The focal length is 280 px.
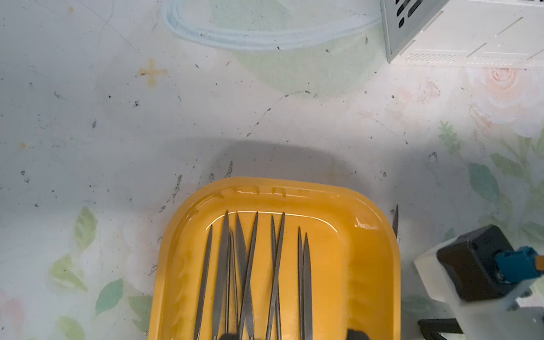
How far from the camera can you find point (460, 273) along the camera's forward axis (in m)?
0.162

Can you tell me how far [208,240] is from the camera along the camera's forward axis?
0.790 ft

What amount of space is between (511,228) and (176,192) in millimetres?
350

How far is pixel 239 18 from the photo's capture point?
28.1 cm

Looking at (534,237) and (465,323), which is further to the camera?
(534,237)

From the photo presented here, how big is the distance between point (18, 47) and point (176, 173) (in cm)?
16.1

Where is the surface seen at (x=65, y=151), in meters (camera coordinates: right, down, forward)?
(-0.167, -0.014, 0.242)

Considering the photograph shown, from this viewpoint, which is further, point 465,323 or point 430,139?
point 430,139

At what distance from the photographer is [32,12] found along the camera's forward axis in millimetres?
256

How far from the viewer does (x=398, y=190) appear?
0.274 meters

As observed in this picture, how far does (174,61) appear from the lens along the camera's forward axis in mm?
266

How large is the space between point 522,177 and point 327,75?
0.818 feet

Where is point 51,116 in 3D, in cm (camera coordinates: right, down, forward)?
(-18.0, -4.1, 24.5)

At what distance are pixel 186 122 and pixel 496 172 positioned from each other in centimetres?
33.1

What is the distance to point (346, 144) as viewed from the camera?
275 mm

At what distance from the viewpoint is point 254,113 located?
26.7cm

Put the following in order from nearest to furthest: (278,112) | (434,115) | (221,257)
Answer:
1. (221,257)
2. (278,112)
3. (434,115)

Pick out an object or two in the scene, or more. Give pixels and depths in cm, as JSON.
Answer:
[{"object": "tall white slotted organiser", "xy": [528, 37], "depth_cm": 25.9}]
